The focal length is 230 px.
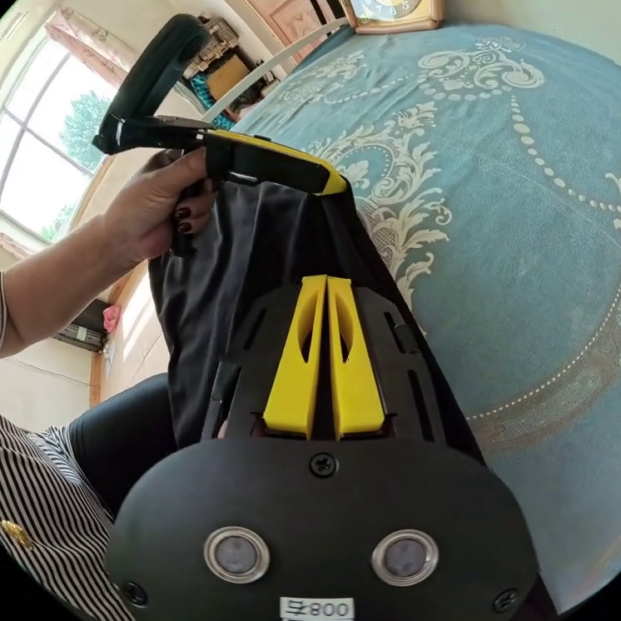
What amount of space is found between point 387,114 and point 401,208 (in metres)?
0.223

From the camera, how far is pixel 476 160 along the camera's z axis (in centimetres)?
19.3

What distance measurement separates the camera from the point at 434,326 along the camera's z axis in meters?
0.187

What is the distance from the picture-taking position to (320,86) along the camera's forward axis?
18.13 inches

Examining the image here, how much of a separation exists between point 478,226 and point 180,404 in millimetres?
432

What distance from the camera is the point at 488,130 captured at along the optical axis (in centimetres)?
18.9

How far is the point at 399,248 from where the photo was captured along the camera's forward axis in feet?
0.734

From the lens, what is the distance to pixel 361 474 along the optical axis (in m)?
0.046

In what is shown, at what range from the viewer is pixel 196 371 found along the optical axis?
0.312m

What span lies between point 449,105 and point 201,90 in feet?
8.512

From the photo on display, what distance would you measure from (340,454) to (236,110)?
2788mm

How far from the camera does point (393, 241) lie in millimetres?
231

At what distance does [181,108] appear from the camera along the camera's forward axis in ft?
6.297

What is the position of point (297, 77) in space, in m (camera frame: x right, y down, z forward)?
(-0.056, -0.830, 0.573)

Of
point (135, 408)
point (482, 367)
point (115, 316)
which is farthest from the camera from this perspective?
point (115, 316)

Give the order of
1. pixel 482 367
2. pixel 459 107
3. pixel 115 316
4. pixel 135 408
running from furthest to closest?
pixel 115 316 → pixel 135 408 → pixel 459 107 → pixel 482 367

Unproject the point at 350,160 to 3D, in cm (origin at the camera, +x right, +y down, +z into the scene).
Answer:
(6.0, -22.6, 30.3)

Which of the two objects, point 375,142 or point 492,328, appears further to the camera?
point 375,142

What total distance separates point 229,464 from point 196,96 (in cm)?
291.6

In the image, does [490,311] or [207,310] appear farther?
[207,310]

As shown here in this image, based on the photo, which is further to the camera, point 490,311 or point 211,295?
point 211,295

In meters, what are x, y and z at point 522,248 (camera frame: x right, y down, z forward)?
(0.193, -0.051, 0.153)

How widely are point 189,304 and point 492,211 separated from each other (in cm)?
44.4
